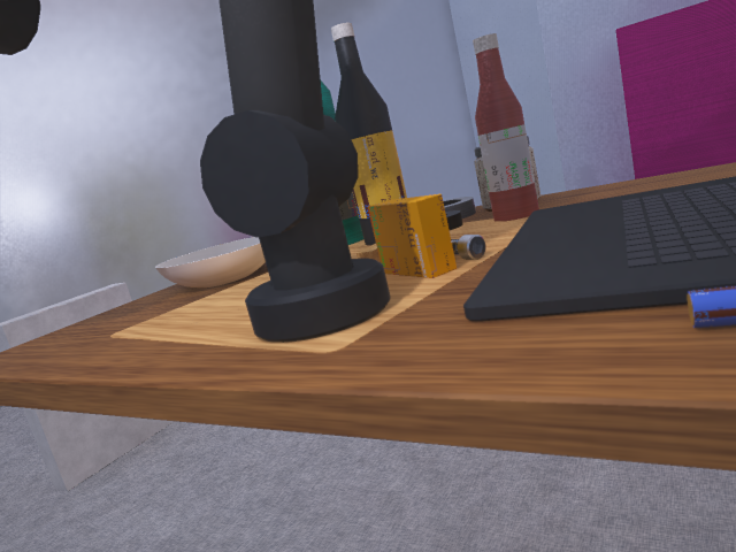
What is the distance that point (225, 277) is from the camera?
0.72 m

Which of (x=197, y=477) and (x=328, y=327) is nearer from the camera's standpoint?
(x=328, y=327)

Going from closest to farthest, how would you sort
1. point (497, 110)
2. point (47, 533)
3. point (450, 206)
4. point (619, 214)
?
point (619, 214)
point (497, 110)
point (450, 206)
point (47, 533)

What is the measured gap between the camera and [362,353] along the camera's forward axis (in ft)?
1.11

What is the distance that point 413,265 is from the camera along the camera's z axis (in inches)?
19.82

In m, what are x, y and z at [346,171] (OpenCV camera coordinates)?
(-0.017, -0.084, 0.426)

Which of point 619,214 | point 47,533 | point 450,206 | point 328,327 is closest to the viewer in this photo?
point 328,327

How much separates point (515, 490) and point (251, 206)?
1.28m

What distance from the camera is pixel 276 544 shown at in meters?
1.42

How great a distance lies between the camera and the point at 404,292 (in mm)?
459

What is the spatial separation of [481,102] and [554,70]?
6.510 feet

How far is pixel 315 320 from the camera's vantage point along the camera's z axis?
385mm

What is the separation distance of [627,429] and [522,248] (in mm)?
261

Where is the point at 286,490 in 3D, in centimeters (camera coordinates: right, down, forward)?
(-25.3, 67.0, 165.6)

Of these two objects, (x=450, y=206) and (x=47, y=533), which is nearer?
(x=450, y=206)

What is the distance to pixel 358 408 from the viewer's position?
286 millimetres

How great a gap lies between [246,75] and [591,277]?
27.0 centimetres

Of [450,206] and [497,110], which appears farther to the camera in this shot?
[450,206]

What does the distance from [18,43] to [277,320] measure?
0.32 m

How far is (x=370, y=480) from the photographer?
1.60 m

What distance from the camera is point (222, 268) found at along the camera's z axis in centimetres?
69.8

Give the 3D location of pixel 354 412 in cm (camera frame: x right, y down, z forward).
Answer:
(-0.7, 7.4, 28.8)

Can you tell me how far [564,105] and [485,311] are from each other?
7.784 ft
